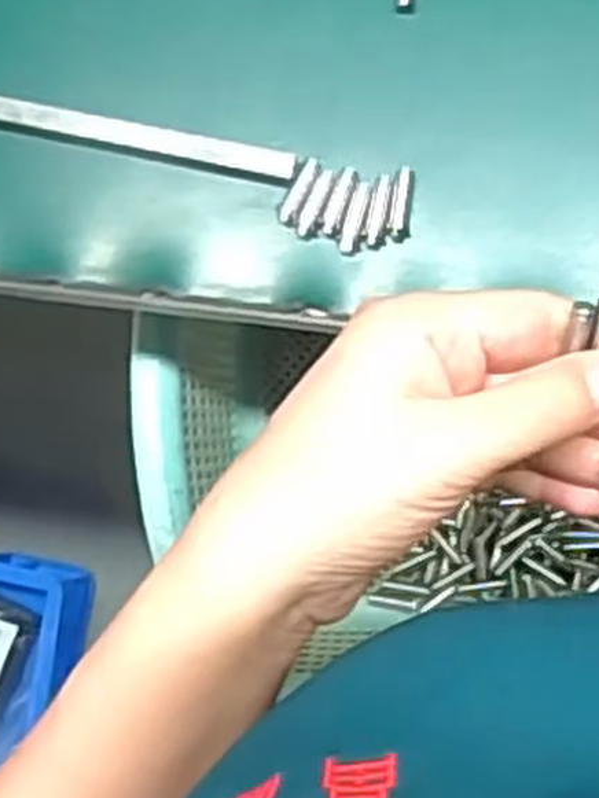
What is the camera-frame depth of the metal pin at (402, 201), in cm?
34.1
